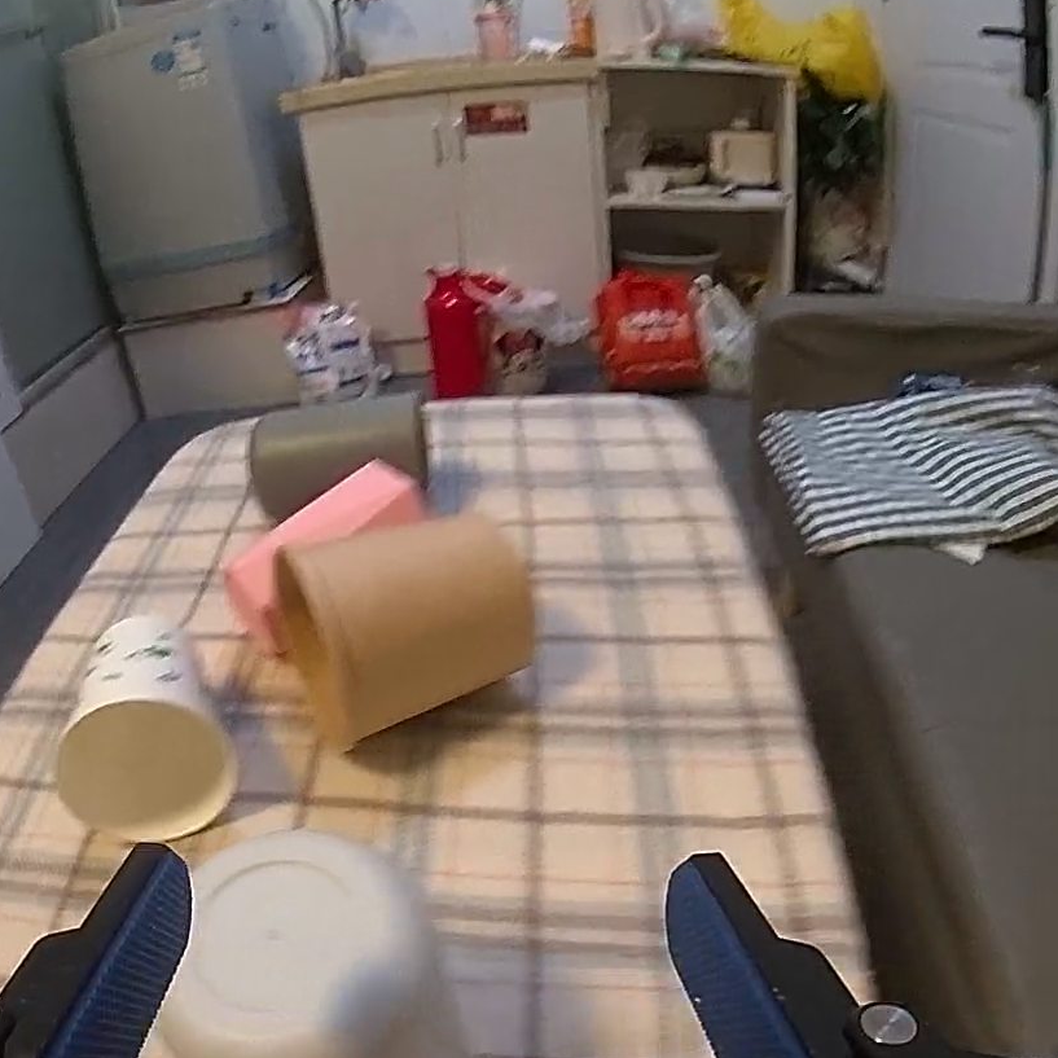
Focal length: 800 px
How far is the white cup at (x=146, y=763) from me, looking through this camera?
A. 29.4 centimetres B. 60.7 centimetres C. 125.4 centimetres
A
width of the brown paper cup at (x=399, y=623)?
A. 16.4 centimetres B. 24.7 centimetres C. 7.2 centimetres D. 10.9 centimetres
C
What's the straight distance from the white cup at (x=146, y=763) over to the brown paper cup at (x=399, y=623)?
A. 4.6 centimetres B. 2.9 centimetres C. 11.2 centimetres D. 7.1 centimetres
C
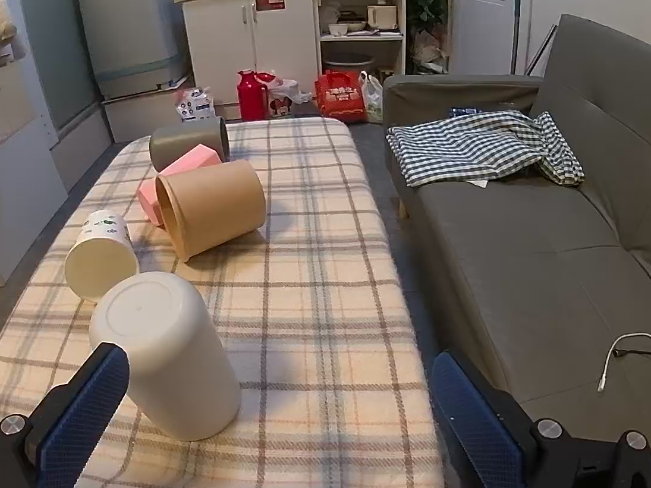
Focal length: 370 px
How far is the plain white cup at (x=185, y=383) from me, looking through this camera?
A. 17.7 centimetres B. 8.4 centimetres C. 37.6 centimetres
A
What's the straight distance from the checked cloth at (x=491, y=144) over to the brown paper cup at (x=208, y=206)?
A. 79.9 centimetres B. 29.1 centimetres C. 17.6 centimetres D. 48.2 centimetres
A
